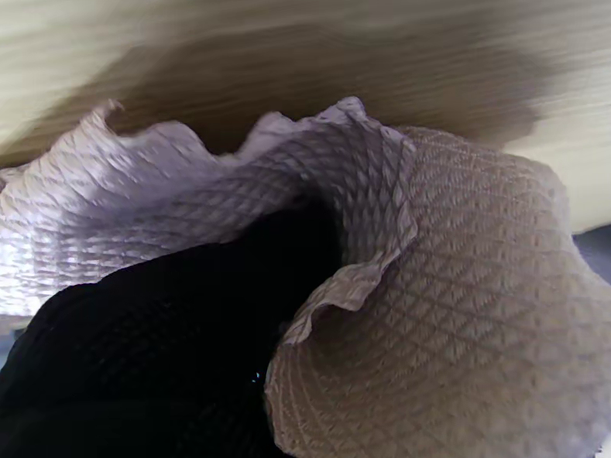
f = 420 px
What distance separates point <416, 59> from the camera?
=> 0.078 m
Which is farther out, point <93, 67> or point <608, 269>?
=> point <608, 269>
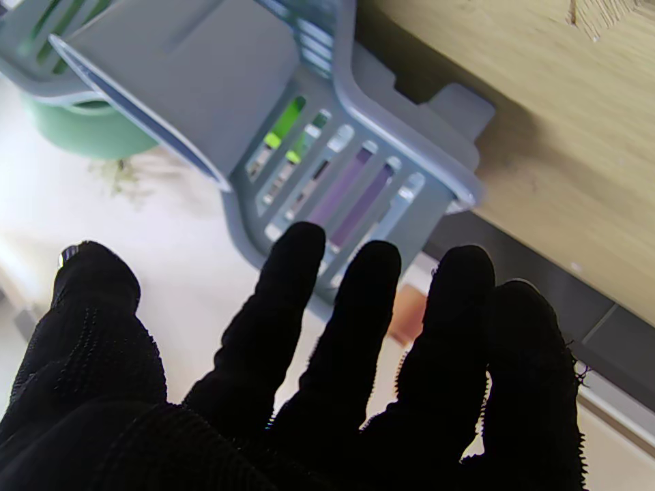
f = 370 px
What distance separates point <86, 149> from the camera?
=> 0.300 m
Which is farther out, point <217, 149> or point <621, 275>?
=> point <621, 275>
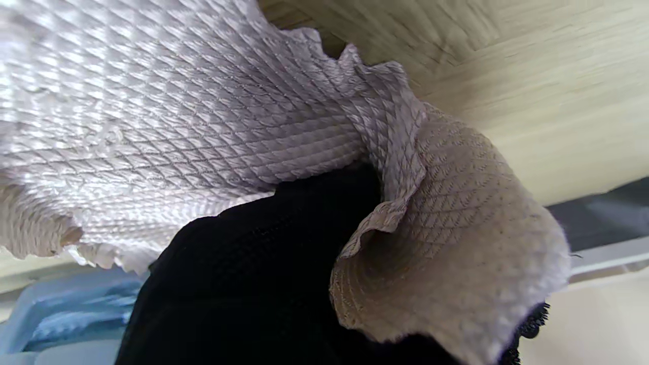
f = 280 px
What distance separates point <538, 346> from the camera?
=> 0.466 m
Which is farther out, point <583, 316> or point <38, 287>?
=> point <583, 316>
